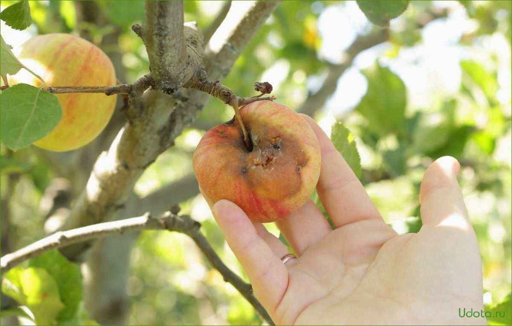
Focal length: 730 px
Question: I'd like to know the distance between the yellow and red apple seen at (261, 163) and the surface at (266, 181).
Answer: 1.0 cm

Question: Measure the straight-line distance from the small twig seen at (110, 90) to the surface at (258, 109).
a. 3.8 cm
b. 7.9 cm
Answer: b.

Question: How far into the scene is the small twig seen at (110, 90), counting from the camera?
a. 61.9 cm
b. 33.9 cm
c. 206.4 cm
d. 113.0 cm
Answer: b.

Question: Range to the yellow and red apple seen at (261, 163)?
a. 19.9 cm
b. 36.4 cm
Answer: b.

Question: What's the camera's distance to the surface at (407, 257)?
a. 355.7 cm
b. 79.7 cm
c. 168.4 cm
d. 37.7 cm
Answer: d.

